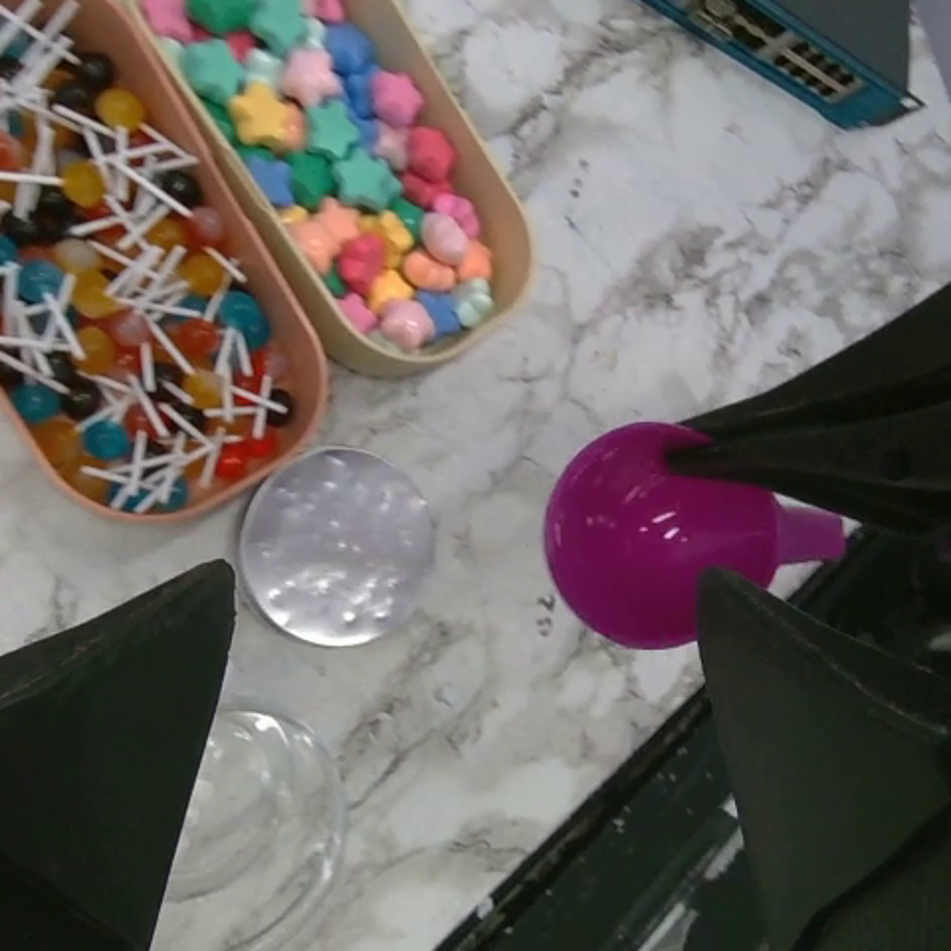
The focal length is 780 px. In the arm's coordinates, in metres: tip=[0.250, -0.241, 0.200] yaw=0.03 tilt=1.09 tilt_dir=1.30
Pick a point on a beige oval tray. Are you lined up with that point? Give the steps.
Beige oval tray: at (506, 232)
Where the gripper would land if it went straight down: (245, 588)
Error right in the picture ~ 0.098 m
Error up in the picture ~ 0.158 m
Picture right, in the arm's axes = (cos(yaw), sin(yaw)) = (cos(0.03), sin(0.03)) = (1.000, 0.030)
Picture up, in the arm's axes = (-sin(yaw), cos(yaw)) = (-0.030, 1.000)
Move = error right * picture right + error up * picture up = 0.098 * (1.000, 0.030) + 0.158 * (-0.030, 1.000) = (0.093, 0.161) m
Goal = tip + move = (0.250, -0.241) + (0.093, 0.161) = (0.343, -0.080) m
Distance to move = sqrt(0.093**2 + 0.161**2) = 0.186 m
Lined up (within 0.02 m)? 0.186 >= 0.02, so no
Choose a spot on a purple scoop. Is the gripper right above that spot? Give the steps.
Purple scoop: at (634, 529)
Where the gripper would land if it went straight down: (245, 588)
Error right in the picture ~ 0.088 m
Error up in the picture ~ 0.018 m
Picture right, in the arm's axes = (cos(yaw), sin(yaw)) = (cos(0.03), sin(0.03)) = (1.000, 0.030)
Picture up, in the arm's axes = (-sin(yaw), cos(yaw)) = (-0.030, 1.000)
Move = error right * picture right + error up * picture up = 0.088 * (1.000, 0.030) + 0.018 * (-0.030, 1.000) = (0.087, 0.021) m
Goal = tip + move = (0.250, -0.241) + (0.087, 0.021) = (0.337, -0.220) m
Distance to move = sqrt(0.087**2 + 0.021**2) = 0.089 m
Lined up (within 0.02 m)? 0.089 >= 0.02, so no
